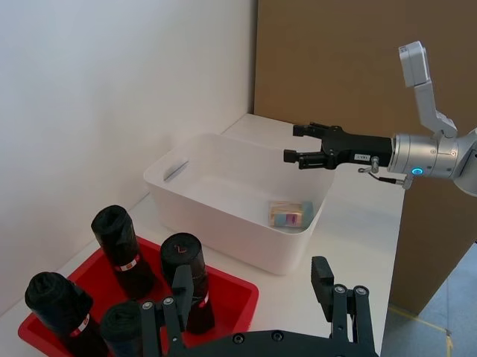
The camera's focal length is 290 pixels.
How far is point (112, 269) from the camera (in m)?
0.389
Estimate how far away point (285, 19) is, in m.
0.783
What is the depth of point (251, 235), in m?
0.435
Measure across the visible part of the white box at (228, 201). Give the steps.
Actual size ≈ 21.8 cm
Opposite edges: (210, 246), (252, 143)
Size in the image = √((252 - 210)² + (246 - 143)²) = 111 px
